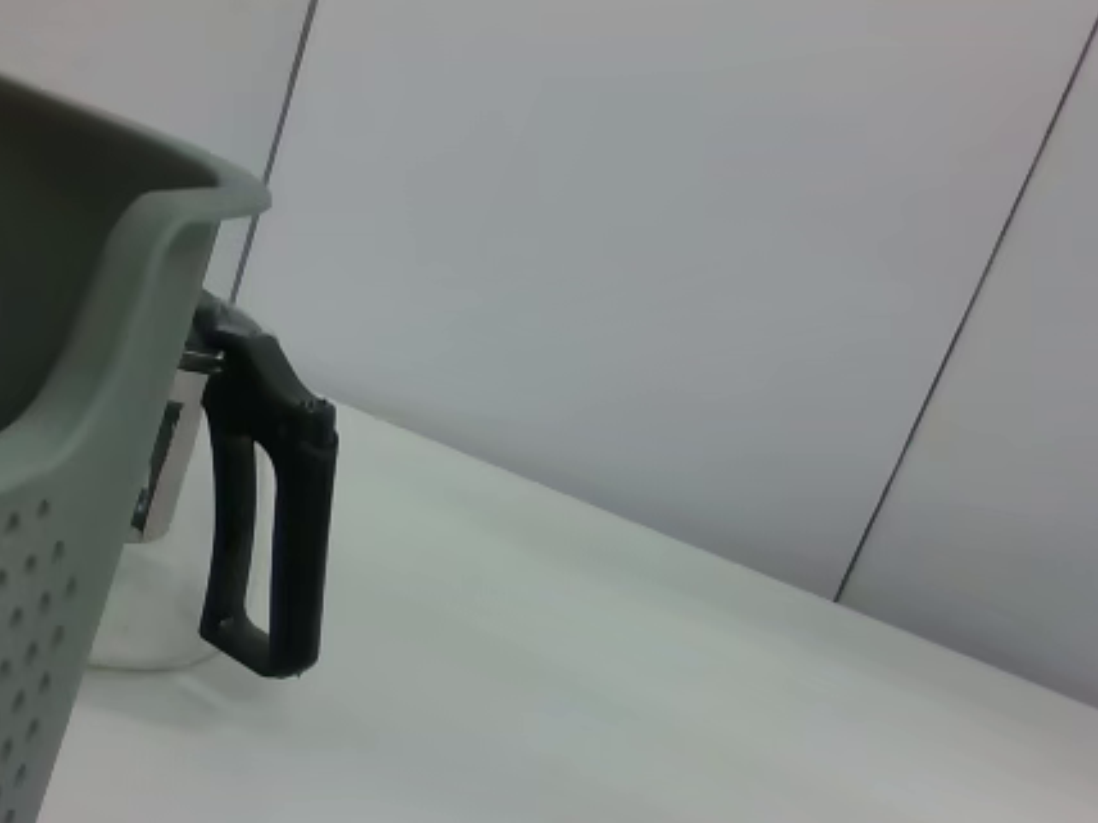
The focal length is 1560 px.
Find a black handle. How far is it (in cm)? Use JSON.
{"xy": [257, 403], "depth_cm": 48.3}
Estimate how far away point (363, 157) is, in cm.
87.2
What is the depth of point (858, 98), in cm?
79.0
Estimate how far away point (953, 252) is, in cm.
79.7
